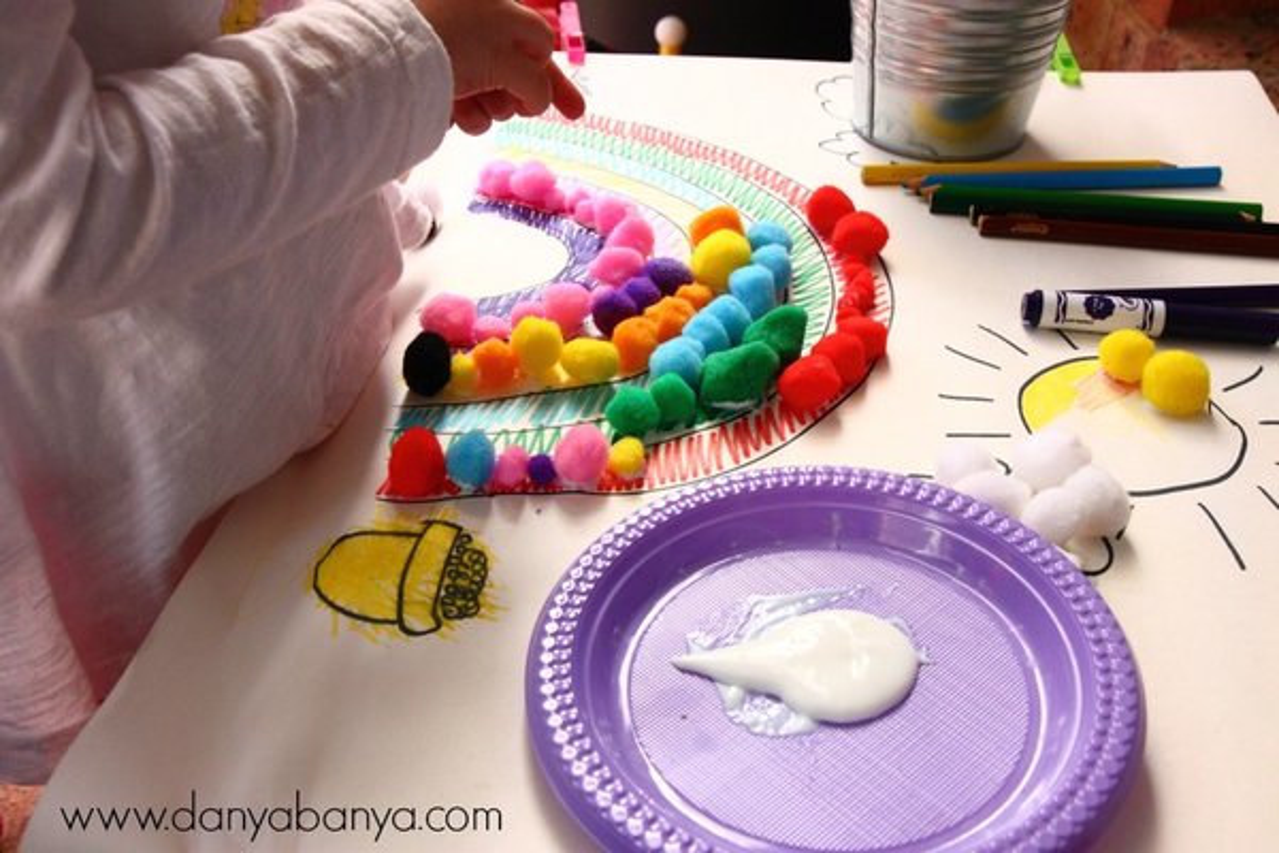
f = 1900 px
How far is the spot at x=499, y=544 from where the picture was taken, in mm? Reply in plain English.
The camera sees the spot at x=499, y=544 at a depth of 595 millimetres.
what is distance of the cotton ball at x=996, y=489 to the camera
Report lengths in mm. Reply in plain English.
In camera coordinates, the cotton ball at x=996, y=489 has a depth of 589 millimetres.
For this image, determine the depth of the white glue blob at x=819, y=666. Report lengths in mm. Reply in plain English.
The distance from the camera to the white glue blob at x=819, y=666 is 533 millimetres.
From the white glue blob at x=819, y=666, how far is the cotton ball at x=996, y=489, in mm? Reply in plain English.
The 3D distance between the white glue blob at x=819, y=666 and the cotton ball at x=996, y=489 comes to 95 millimetres.
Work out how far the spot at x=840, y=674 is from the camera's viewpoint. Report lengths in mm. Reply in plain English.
The camera's distance to the spot at x=840, y=674 comes out to 531 millimetres.
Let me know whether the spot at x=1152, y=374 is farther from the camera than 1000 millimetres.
Nope.
